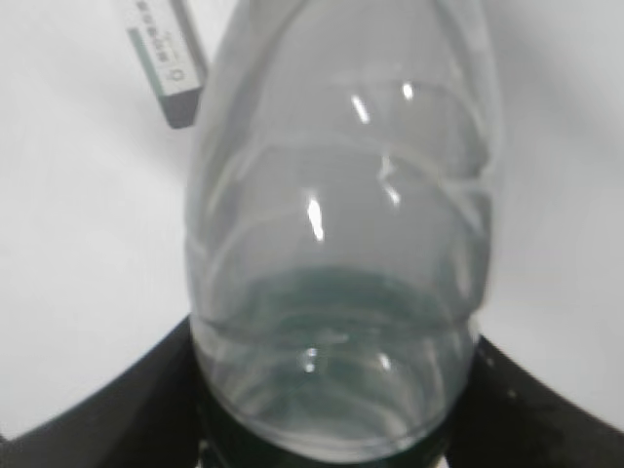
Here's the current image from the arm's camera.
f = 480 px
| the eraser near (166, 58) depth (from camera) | 16.1cm. |
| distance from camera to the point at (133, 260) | 19.3cm. |
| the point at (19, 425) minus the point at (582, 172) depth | 9.1cm. |
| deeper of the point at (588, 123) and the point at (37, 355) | The point at (37, 355). |
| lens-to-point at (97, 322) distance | 21.0cm. |
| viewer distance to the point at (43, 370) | 22.9cm. |
